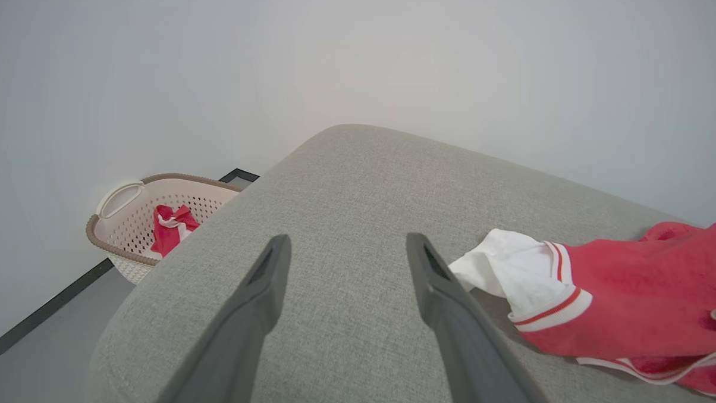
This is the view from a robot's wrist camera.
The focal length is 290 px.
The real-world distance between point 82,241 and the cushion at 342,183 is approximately 21.6 inches.
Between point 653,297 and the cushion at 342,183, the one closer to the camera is point 653,297.
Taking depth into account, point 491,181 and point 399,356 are 10.5 inches apart.
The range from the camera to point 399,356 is 8.2 inches.
